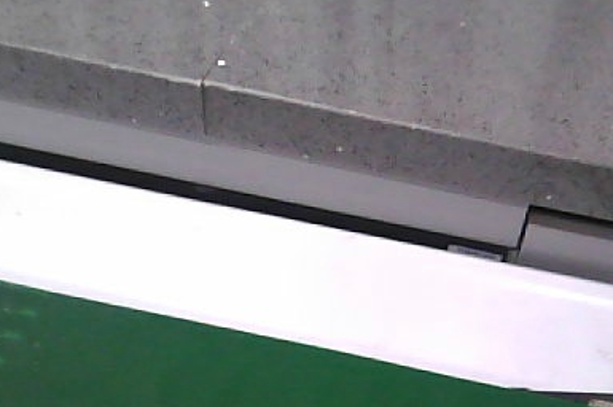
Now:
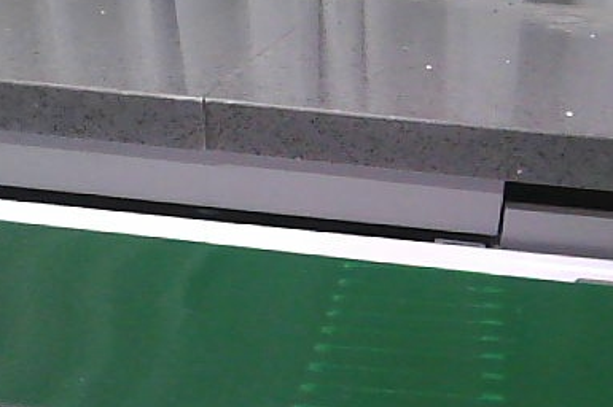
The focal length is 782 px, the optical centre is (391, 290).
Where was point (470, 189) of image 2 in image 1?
[492, 201]
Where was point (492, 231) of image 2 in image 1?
[511, 243]
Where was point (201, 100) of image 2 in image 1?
[199, 84]
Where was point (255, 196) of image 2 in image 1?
[257, 181]
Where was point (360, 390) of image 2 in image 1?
out of view
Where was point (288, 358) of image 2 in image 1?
out of view
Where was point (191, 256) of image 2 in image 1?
[176, 342]
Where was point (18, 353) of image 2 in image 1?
out of view
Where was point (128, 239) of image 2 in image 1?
[108, 309]
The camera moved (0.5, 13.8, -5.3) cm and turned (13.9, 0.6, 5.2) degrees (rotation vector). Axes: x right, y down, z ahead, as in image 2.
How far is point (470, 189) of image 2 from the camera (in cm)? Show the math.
Same point in image 1: (492, 201)
Lens distortion: small
With the camera's turn undone = (492, 201) rotated by (-13.9, -0.6, -5.2) degrees = (484, 383)
Shift in y = 383 − 189 = 194 px
Pixels from centre = 383 − 290 = 93 px
Depth = (focal length × move down − pixels from centre × move ahead) / shift = (782 × 13.8 − 93 × (-5.3)) / 194 = (10791.6 − (-492.9)) / 194 = 11284.5 / 194 = 58.2 cm
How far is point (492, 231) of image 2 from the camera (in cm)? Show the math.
Same point in image 1: (511, 243)
Lens distortion: small
With the camera's turn undone = (511, 243) rotated by (-13.9, -0.6, -5.2) degrees = (508, 423)
Shift in y = 423 − 231 = 192 px
Pixels from centre = 423 − 290 = 133 px
Depth = (focal length × move down − pixels from centre × move ahead) / shift = (782 × 13.8 − 133 × (-5.3)) / 192 = (10791.6 − (-704.9)) / 192 = 11496.5 / 192 = 59.9 cm
